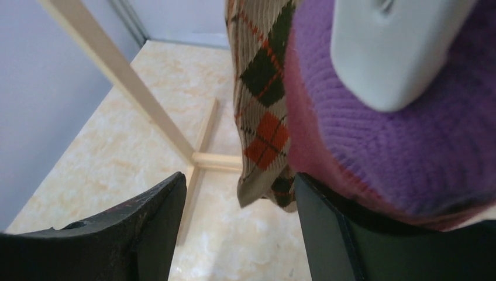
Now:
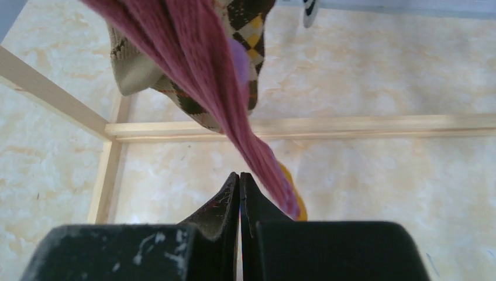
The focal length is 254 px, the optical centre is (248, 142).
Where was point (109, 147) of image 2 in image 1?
[191, 172]
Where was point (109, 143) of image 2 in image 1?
[192, 168]
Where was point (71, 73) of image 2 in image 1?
[165, 107]
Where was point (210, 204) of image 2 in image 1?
on the gripper
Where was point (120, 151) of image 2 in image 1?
[198, 176]
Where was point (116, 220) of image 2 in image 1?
[188, 234]
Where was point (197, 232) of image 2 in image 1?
on the gripper
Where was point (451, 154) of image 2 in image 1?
out of view
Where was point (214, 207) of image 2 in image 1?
on the gripper
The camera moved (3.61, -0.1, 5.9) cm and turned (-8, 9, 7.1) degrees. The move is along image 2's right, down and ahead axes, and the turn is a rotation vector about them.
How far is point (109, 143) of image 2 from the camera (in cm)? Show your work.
Same point in image 1: (192, 168)
Lens distortion: small
Without the rotation = (192, 168) rotated by (8, -9, -7.1) degrees = (151, 142)
Shift in x = 151 − 109 = 42 px
Pixels from centre = 151 − 248 = -97 px
Depth = (focal length × move right − pixels from centre × move ahead) / shift = (254 × 3.61 − (-97) × 5.9) / 42 = (916.94 − (-572.3)) / 42 = 1489.24 / 42 = 35.5 cm
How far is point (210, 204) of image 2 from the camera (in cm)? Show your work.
Same point in image 1: it moves with the camera, so can't triangulate
Depth ≈ 9.5 cm
